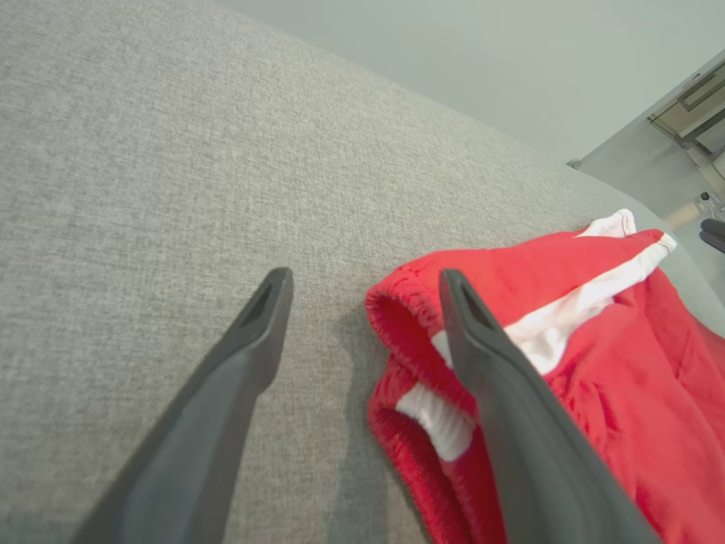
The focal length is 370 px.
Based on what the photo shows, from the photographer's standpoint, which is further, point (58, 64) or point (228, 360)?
point (58, 64)

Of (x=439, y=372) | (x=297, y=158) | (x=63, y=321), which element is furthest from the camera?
(x=297, y=158)

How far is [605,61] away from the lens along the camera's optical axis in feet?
1.945

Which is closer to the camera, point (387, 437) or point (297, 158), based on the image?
point (387, 437)

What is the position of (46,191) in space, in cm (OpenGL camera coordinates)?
(-8.8, 2.2, -9.7)

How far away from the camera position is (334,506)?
0.098 meters

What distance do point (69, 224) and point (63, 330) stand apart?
3.0 cm

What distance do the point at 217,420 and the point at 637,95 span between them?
875mm

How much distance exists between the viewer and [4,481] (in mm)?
68

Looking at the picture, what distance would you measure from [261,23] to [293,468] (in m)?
0.238

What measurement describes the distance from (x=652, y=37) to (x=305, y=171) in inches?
28.16

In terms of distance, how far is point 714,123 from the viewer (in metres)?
3.091

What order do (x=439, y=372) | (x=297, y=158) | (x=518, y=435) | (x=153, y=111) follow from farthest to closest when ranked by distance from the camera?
(x=297, y=158) > (x=153, y=111) > (x=439, y=372) > (x=518, y=435)

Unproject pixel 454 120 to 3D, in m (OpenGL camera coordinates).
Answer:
(0.071, 0.117, -0.282)

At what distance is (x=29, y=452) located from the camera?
0.072 meters

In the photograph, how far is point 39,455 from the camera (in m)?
0.073

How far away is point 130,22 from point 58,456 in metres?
0.175

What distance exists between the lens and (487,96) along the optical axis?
624mm

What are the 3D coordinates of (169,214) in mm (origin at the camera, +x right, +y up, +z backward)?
(-60, 18, -112)

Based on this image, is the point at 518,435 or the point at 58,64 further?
the point at 58,64

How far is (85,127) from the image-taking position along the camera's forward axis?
113mm

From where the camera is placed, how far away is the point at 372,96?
0.230 meters

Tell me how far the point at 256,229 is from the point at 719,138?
4564 mm
